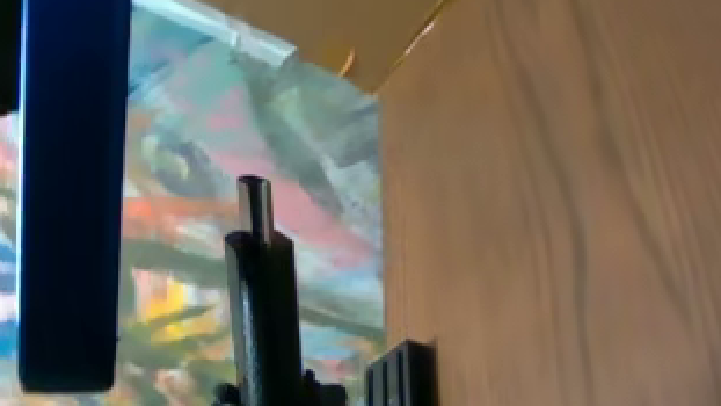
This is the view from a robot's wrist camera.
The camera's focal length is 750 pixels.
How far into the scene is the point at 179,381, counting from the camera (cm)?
Roughly 144.5 centimeters.
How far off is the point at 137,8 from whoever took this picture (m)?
Its depth is about 0.788 meters.
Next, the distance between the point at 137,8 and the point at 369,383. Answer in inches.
Estimated: 18.5 inches.
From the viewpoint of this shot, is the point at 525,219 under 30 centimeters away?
No
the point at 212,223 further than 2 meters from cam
No
